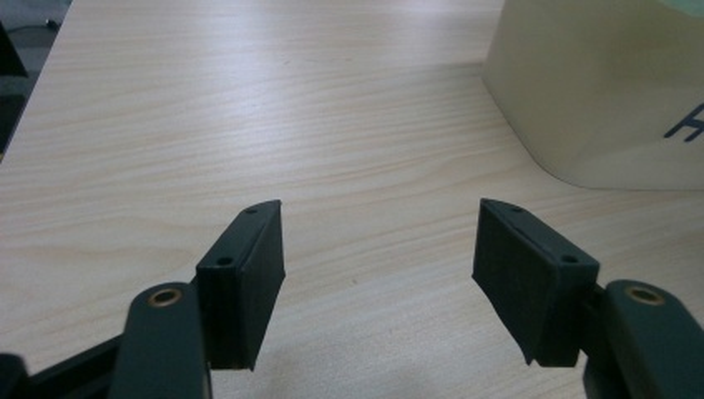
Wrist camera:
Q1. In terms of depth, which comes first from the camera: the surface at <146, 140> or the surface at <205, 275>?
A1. The surface at <205, 275>.

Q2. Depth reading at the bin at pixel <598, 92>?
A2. 17.0 cm.

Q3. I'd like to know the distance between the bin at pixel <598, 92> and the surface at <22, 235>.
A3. 26.3 cm.

